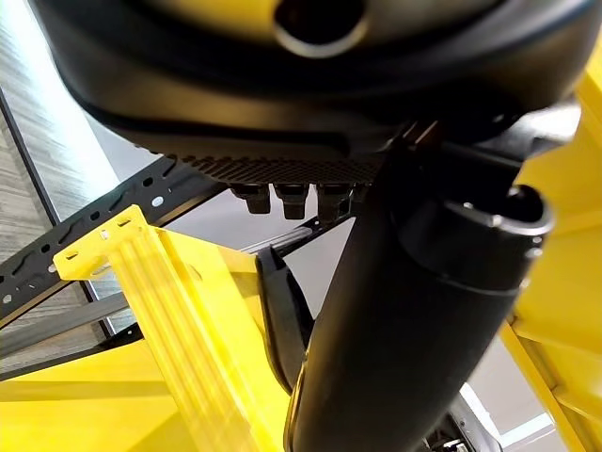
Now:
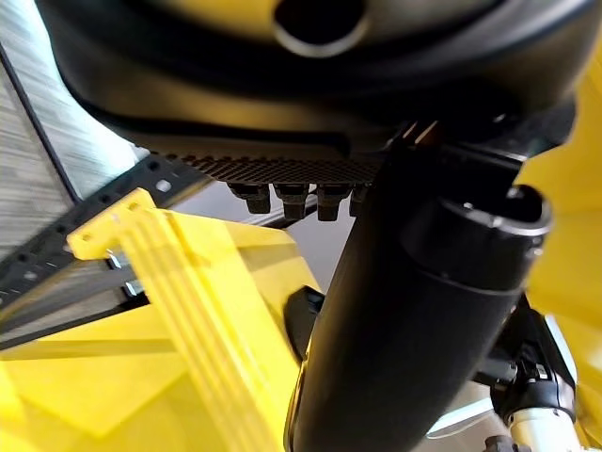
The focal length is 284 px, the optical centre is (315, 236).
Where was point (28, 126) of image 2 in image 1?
[19, 164]
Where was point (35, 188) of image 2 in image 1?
[20, 224]
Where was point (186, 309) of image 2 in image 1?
[175, 325]
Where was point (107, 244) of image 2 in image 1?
[93, 263]
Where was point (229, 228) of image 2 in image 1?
[223, 252]
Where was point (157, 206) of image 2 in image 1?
[149, 223]
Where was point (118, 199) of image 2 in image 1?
[108, 216]
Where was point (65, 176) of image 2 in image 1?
[53, 212]
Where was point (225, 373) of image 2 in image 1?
[215, 395]
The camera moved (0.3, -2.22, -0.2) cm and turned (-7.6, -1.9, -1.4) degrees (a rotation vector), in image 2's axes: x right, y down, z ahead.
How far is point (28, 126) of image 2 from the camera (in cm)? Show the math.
Match in image 1: (19, 164)
Lens distortion: small
Without the rotation = (19, 164) rotated by (7.6, 1.9, 1.4) degrees = (28, 118)
Shift in y = 118 - 126 = -8 px, too small to triangulate
Depth by eye: about 78.3 cm
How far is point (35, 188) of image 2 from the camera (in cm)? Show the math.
Match in image 1: (20, 224)
Lens distortion: small
Without the rotation = (20, 224) rotated by (7.6, 1.9, 1.4) degrees = (35, 180)
Shift in y = 180 - 188 = -8 px, too small to triangulate
Depth by eye: about 72.8 cm
